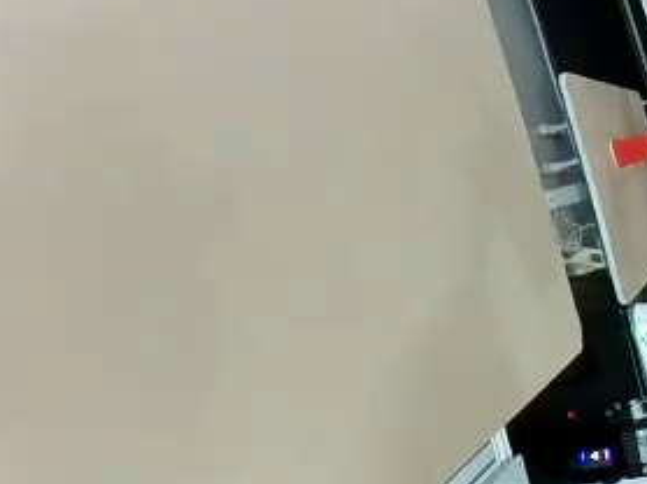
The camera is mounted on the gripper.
Input: What's the distance between pixel 64,17 and pixel 478,229 in cm?
Output: About 58.1 cm.
Input: Next: pixel 192,3 or pixel 599,233, which is closer to the camera?
Output: Pixel 192,3 is the nearer one.
Input: Estimate depth: pixel 478,229. I need it in cm.
Output: Estimated at 94.4 cm.
Input: Between pixel 599,233 and pixel 192,3, what's the distance in cm?
Output: They're about 158.4 cm apart.
Input: From where this photo was taken, how far away is pixel 454,175 in cm?
Output: 92.9 cm.
Input: Is pixel 338,159 nearer to the point the photo was taken from than pixel 527,273?
Output: Yes
